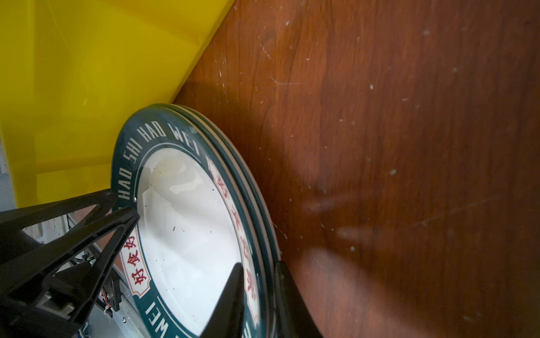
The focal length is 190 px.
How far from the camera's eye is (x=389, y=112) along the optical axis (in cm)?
8.2

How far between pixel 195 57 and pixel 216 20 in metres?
0.030

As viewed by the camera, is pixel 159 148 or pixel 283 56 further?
pixel 159 148

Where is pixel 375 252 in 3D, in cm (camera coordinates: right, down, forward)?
(5.7, 4.0, 9.2)

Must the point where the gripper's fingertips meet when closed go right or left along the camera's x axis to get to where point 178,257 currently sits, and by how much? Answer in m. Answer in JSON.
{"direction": "left", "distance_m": 0.072}

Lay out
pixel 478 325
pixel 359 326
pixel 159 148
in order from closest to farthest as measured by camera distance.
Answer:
pixel 478 325, pixel 359 326, pixel 159 148

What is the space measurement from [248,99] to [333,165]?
0.067 m

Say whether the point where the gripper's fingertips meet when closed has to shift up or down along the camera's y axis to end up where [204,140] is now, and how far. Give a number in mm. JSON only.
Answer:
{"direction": "up", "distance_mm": 62}

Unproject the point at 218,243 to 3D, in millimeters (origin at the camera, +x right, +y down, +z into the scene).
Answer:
(-30, 55, 141)

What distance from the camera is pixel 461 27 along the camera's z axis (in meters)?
0.067

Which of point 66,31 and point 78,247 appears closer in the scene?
point 66,31

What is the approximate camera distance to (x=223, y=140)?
4.02 inches

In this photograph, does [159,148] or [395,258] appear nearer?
[395,258]

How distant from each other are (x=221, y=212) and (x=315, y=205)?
0.066 meters

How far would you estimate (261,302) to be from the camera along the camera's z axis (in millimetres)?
87

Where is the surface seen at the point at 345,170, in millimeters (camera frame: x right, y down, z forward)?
(44, 3, 96)

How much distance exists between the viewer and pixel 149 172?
16.7 cm

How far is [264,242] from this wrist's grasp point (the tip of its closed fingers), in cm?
1.7

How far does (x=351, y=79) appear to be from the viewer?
8.9cm

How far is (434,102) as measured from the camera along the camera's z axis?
0.073 meters

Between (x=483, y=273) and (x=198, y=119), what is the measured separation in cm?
13.9

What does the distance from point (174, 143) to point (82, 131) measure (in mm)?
72

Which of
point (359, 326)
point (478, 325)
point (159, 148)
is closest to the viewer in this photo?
point (478, 325)

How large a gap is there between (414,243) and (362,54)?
81 millimetres

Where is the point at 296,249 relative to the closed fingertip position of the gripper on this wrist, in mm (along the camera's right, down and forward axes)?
(24, -1, 24)

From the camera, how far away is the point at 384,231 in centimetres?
8.9

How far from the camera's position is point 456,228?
0.074m
